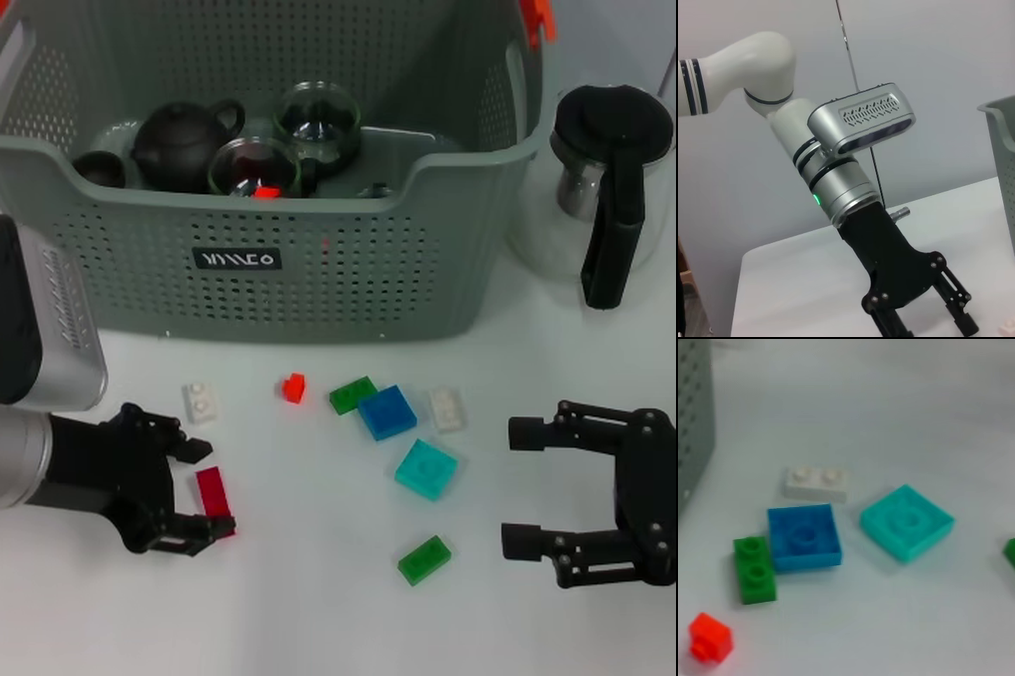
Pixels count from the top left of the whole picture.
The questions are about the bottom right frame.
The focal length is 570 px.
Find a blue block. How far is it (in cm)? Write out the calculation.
Position in the image: (804, 536)
Edges: (770, 541), (838, 533)
Size in the image = sqrt((838 - 770)^2 + (541 - 533)^2) = 68 px
Physical size: about 3.2 cm
Distance from the camera = focal length * physical size / size in the image = 570 * 3.2 / 68 = 26.8 cm
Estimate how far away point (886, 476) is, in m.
0.305
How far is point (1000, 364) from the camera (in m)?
0.366
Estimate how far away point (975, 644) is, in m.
0.240
